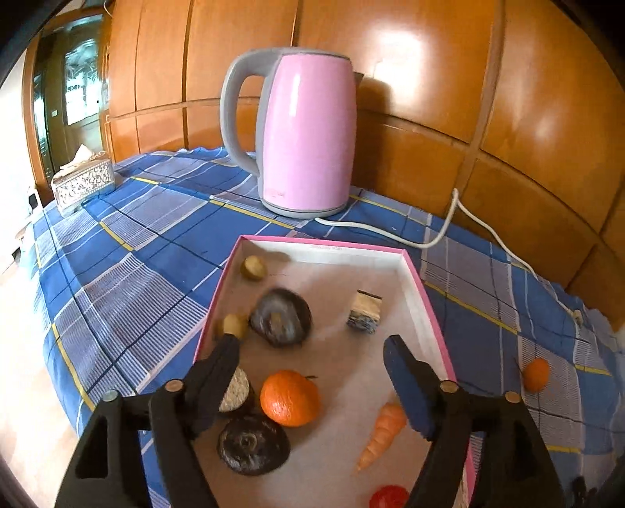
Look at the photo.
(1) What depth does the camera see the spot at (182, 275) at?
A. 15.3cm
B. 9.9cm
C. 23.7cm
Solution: C
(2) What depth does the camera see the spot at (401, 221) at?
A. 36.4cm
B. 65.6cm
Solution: A
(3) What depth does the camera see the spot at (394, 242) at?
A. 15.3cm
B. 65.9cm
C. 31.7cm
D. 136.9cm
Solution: C
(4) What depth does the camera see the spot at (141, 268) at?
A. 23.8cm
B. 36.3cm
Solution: A
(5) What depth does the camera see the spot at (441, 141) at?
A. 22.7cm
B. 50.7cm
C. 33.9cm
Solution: C
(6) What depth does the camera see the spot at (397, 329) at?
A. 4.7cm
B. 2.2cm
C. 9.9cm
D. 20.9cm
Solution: D
